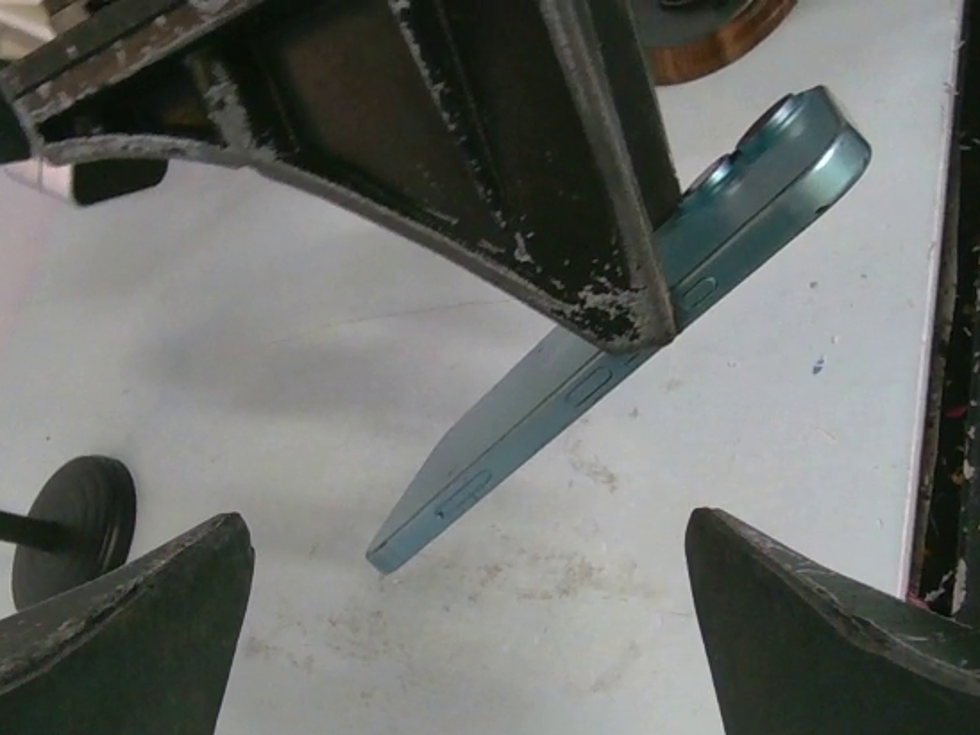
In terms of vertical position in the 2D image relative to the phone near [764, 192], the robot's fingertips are further down.
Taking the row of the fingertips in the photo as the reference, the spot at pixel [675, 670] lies below it.
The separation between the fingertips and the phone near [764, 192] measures 3 inches.
